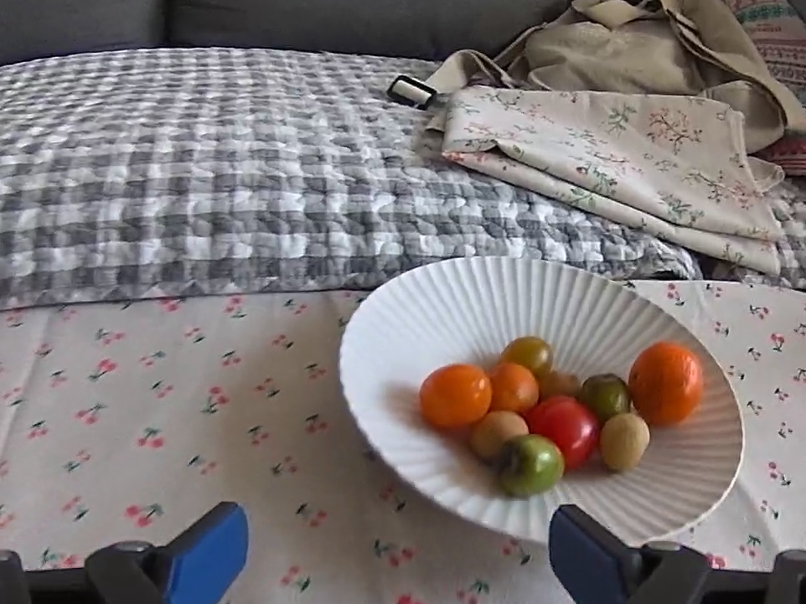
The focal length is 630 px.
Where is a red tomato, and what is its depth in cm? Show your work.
Location: (567, 422)
Endpoints: (541, 401), (590, 453)
Span in pixels = sqrt((590 - 541)^2 + (453 - 401)^2) = 71 px
Actual span ≈ 3.5 cm
Distance from the camera = focal length * actual span / span in pixels = 630 * 3.5 / 71 = 31.1 cm
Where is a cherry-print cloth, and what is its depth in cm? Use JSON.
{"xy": [51, 437], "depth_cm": 29.6}
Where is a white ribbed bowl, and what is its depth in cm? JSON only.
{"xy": [460, 308], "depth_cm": 37.0}
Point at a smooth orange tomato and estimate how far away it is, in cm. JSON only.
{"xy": [512, 380], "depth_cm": 31.3}
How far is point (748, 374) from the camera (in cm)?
38.7
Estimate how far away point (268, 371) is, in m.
0.349
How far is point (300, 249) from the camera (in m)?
0.403
